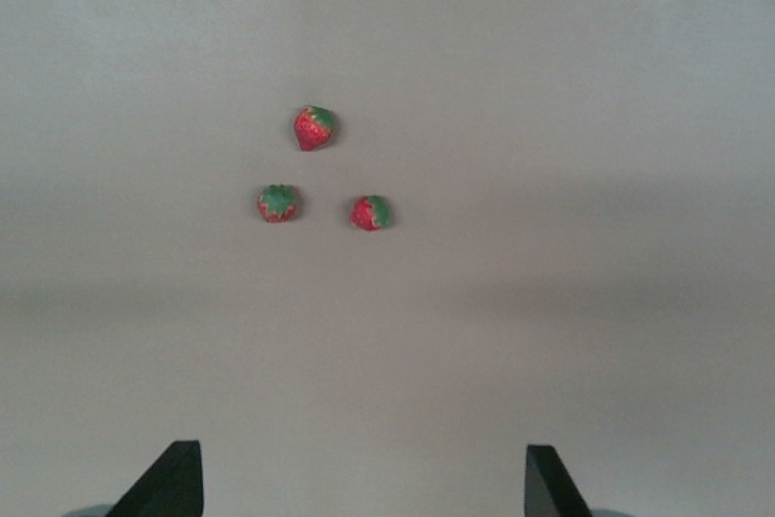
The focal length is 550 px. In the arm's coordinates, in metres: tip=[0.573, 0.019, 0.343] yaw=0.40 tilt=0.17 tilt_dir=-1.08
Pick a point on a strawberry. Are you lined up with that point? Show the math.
Strawberry: at (314, 125)
Spot straight below the gripper: (382, 221)
Error right in the picture ≈ -0.054 m
Error up in the picture ≈ 0.081 m
Picture right, in the arm's axes = (cos(yaw), sin(yaw)) = (cos(0.40), sin(0.40)) = (0.921, 0.389)
Picture up, in the arm's axes = (-sin(yaw), cos(yaw)) = (-0.389, 0.921)
Move = error right × picture right + error up × picture up = -0.054 × (0.921, 0.389) + 0.081 × (-0.389, 0.921) = (-0.081, 0.054) m
New position = tip + move = (0.573, 0.019) + (-0.081, 0.054) = (0.492, 0.073) m
Length of the move = √((-0.081)² + 0.054²) = 0.097 m
Lined up (within 0.02 m)? 0.097 ≥ 0.02, so no
